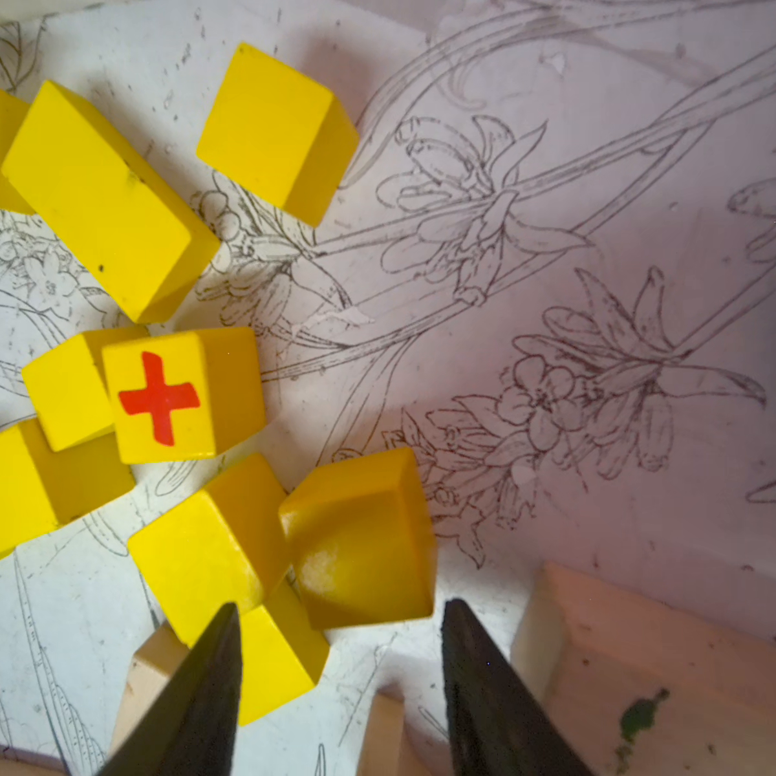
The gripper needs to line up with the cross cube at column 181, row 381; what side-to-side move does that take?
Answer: 3.9 centimetres left or so.
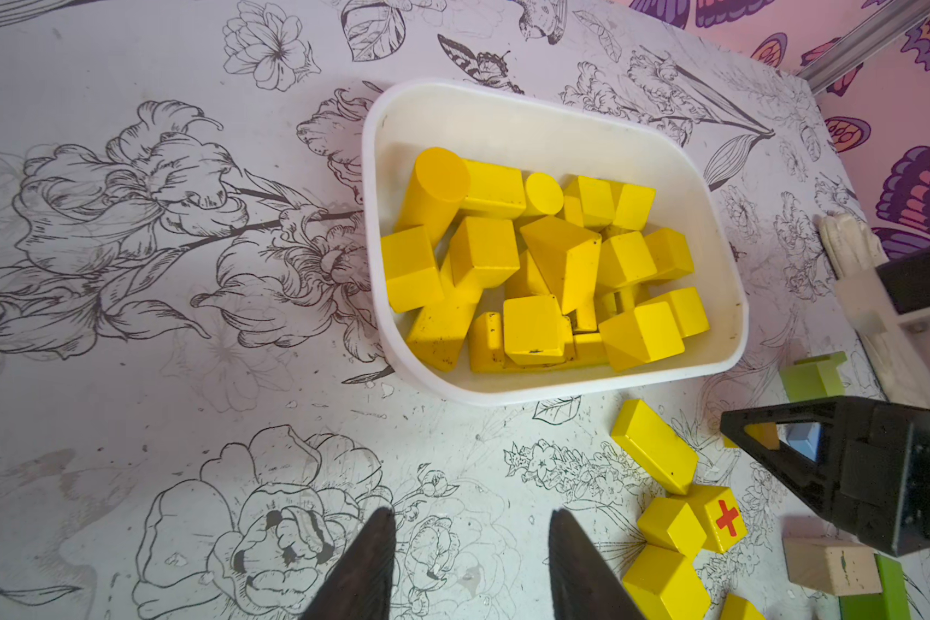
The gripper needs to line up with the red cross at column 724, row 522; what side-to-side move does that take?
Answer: 16.0 centimetres right or so.
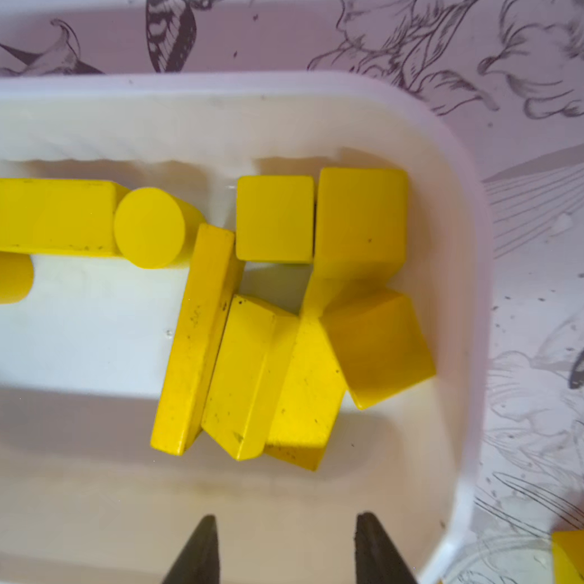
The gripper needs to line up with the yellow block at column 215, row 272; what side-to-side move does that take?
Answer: 3.0 centimetres left or so.
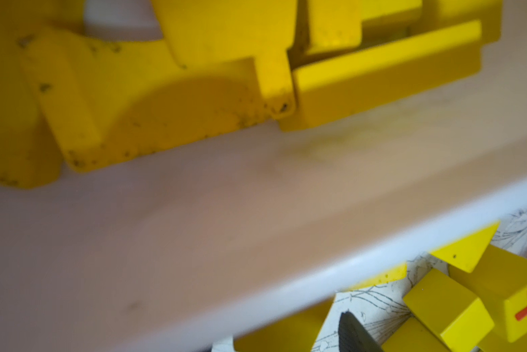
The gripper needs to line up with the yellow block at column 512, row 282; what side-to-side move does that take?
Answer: 11.0 centimetres right or so.
